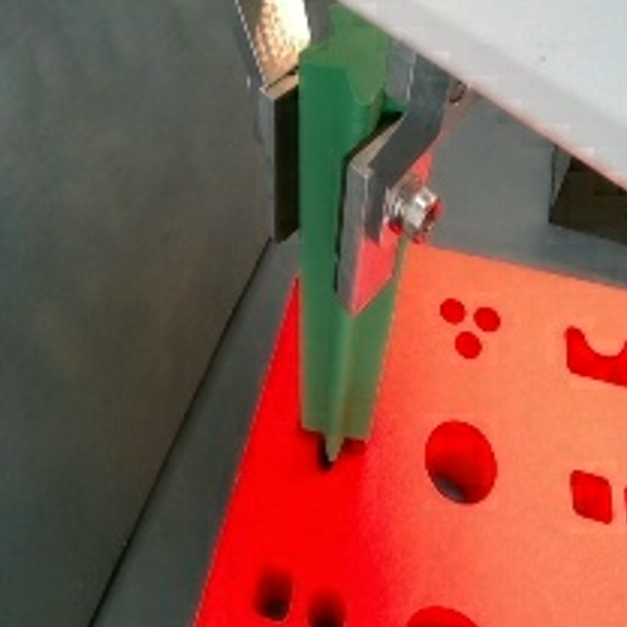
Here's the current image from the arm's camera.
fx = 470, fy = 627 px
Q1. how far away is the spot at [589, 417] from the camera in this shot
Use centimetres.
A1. 25.1

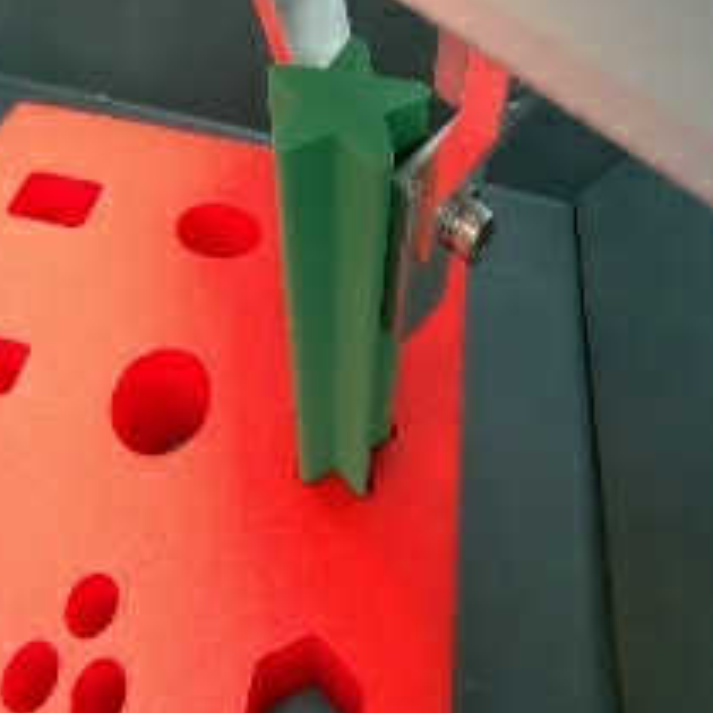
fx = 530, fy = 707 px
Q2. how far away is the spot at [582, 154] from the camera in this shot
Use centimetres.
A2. 31.8

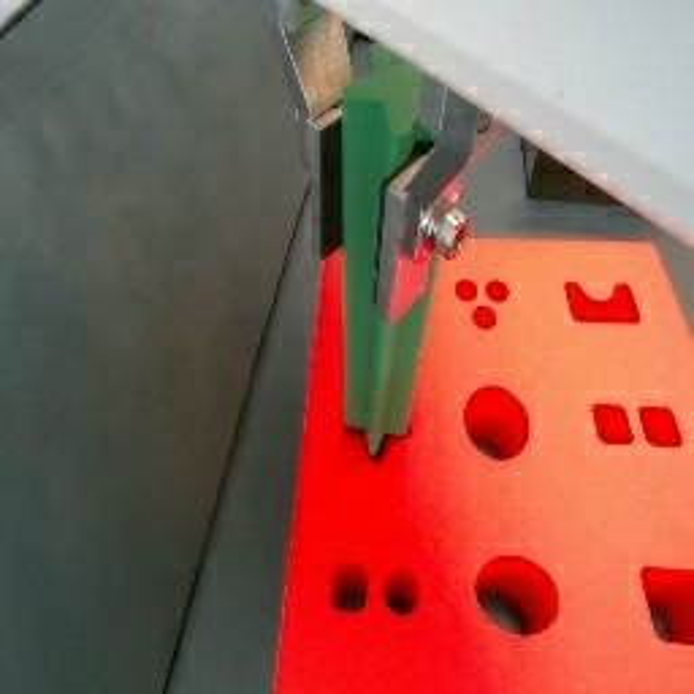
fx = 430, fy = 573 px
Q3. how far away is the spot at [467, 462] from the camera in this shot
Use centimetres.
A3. 22.7

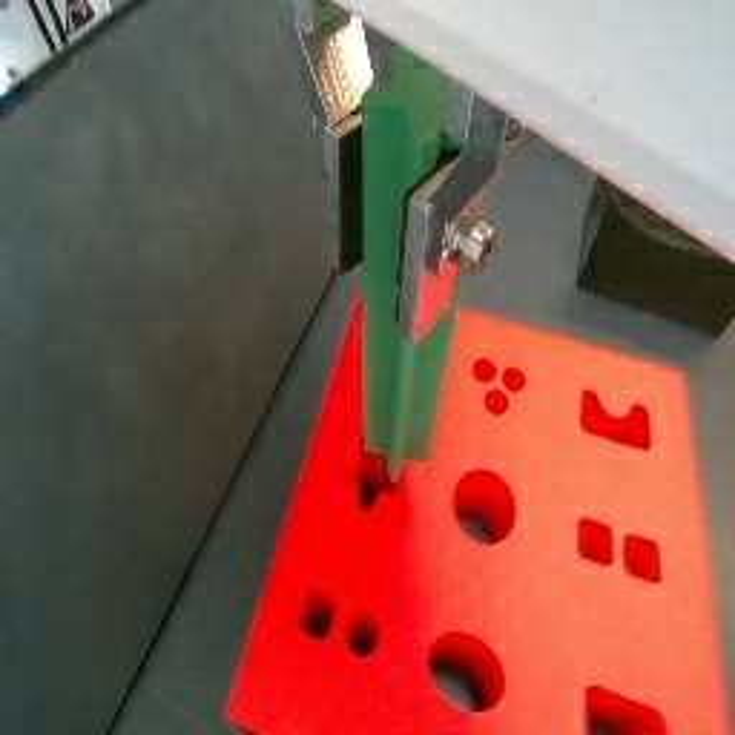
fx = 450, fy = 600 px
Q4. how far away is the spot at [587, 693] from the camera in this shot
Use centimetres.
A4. 22.2

